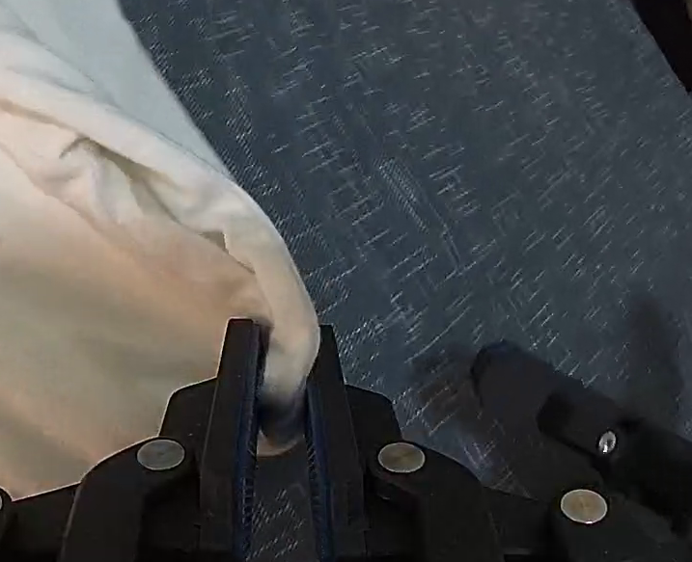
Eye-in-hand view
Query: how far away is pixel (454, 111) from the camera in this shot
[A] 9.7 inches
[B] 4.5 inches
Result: A
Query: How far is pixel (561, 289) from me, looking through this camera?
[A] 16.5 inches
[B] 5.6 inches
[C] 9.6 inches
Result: C
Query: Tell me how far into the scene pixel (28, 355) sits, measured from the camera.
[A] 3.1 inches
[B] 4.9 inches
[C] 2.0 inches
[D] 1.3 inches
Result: B
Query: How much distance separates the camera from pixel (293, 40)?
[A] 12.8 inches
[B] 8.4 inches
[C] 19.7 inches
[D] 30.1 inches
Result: B
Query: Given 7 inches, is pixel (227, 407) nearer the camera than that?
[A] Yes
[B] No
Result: A
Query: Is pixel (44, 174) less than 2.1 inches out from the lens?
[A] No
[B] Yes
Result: A
